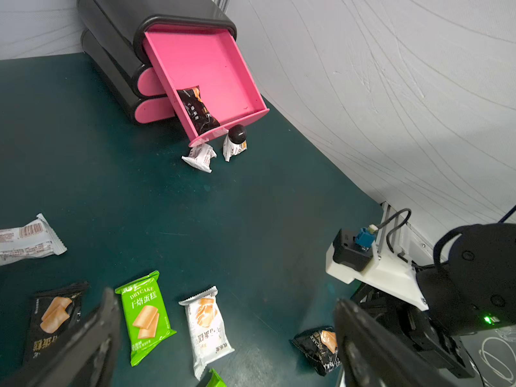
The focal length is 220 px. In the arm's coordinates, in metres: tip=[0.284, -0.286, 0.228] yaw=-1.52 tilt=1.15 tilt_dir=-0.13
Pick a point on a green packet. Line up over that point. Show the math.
Green packet: pixel (148, 324)
Where the gripper would land: (158, 341)
Offset right in the image ≈ -0.014 m
Offset up in the image ≈ 0.015 m
Image right, in the arm's axes = (cos(yaw), sin(yaw)) = (cos(-1.52), sin(-1.52)) = (0.051, -0.999)
Image up, in the arm's axes = (-sin(yaw), cos(yaw)) = (0.999, 0.051)
Move = offset right · image right + offset up · image up = -0.014 · (0.051, -0.999) + 0.015 · (0.999, 0.051) = (0.014, 0.015) m
Goal = tip + move = (0.284, -0.286) + (0.014, 0.015) = (0.298, -0.271) m
Length of the move = √(0.014² + 0.015²) = 0.021 m
Lined up before the move (within 0.02 m)? 0.021 ≥ 0.02, so no
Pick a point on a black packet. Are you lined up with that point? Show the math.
Black packet: pixel (41, 339)
Where the gripper would land: (158, 341)
Offset right in the image ≈ -0.112 m
Offset up in the image ≈ -0.001 m
Image right, in the arm's axes = (cos(yaw), sin(yaw)) = (cos(-1.52), sin(-1.52)) = (0.051, -0.999)
Image up, in the arm's axes = (-sin(yaw), cos(yaw)) = (0.999, 0.051)
Move = offset right · image right + offset up · image up = -0.112 · (0.051, -0.999) + (-0.001) · (0.999, 0.051) = (-0.007, 0.112) m
Goal = tip + move = (0.284, -0.286) + (-0.007, 0.112) = (0.277, -0.174) m
Length of the move = √((-0.007)² + 0.112²) = 0.112 m
Lined up (within 0.02 m)? 0.112 ≥ 0.02, so no
